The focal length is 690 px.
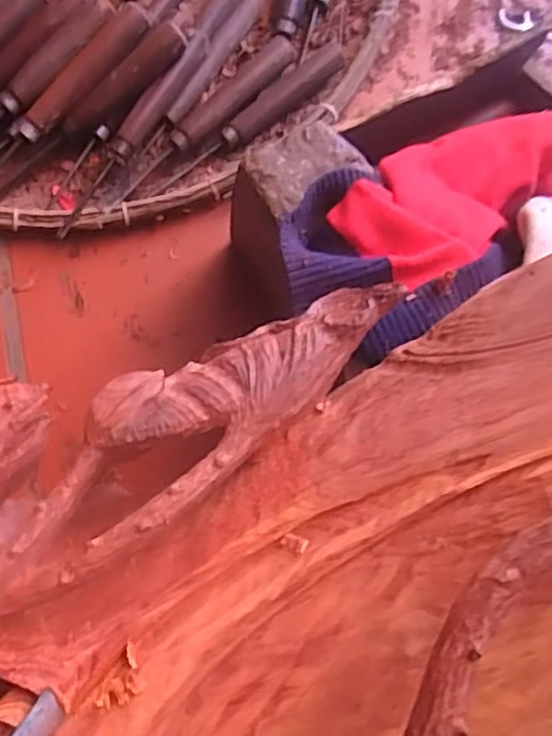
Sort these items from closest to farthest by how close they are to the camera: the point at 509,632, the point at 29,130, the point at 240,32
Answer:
1. the point at 509,632
2. the point at 29,130
3. the point at 240,32

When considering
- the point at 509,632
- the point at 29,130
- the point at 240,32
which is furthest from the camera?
the point at 240,32

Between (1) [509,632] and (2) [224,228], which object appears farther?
(2) [224,228]

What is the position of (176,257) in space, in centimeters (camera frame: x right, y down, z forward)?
(-7.3, -7.9, 48.7)

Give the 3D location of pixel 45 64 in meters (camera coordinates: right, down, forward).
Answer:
(-0.162, -0.213, 0.455)

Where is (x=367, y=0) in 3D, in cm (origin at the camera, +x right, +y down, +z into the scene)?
(6.7, -28.0, 52.3)

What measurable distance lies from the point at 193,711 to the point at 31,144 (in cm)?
39.2

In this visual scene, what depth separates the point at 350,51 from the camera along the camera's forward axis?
20.35 inches

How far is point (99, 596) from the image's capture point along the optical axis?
22.3cm

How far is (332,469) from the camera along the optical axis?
0.727ft

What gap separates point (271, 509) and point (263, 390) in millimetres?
37

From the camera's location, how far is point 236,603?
21.4cm

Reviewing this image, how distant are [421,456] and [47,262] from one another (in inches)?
13.63

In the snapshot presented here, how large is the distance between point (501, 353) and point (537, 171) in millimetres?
201

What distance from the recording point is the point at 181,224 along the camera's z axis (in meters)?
0.488

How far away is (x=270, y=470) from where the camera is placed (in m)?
0.232

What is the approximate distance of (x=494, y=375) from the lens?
0.702ft

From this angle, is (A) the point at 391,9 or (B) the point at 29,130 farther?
(A) the point at 391,9

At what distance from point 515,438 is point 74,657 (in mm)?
145

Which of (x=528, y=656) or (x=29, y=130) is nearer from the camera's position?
(x=528, y=656)

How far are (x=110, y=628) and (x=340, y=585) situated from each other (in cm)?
7.2

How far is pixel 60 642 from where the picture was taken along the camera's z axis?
0.215m

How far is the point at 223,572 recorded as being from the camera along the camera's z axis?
0.721 ft
